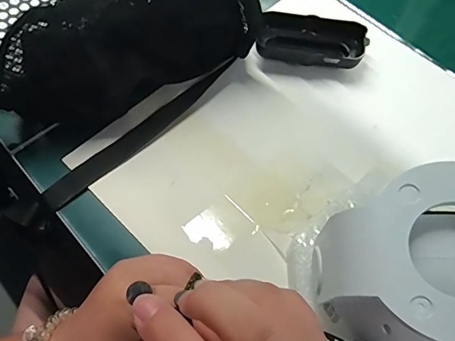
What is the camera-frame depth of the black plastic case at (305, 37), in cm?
42.7
